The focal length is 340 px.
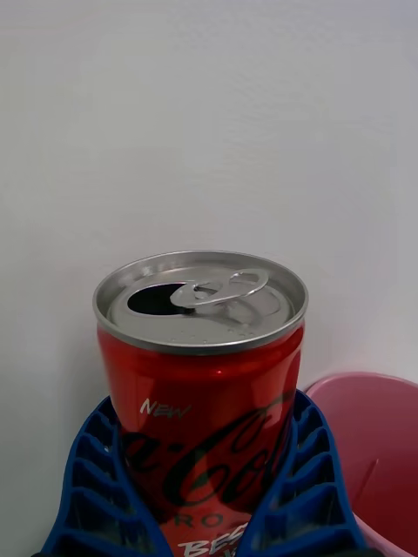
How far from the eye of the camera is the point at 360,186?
0.219 metres

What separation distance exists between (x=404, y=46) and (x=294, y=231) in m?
0.118

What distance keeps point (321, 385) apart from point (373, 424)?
0.259ft

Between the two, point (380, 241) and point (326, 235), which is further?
point (380, 241)

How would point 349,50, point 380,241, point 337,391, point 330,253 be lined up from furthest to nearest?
point 337,391, point 380,241, point 330,253, point 349,50

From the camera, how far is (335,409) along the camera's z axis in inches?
12.28

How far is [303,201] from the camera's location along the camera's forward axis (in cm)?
20.7

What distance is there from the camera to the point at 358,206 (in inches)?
8.93

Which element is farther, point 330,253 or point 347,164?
point 330,253

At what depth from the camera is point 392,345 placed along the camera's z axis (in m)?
0.340

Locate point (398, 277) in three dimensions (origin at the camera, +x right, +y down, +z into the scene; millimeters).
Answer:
(164, -3, 292)

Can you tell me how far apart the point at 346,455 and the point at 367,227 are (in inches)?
9.08

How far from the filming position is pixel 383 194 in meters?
0.236

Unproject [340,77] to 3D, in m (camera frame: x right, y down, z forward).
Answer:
(0.073, -0.112, 0.186)

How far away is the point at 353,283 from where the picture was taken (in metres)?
0.264

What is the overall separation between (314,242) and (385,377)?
0.583ft

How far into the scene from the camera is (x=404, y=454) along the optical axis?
12.55 inches
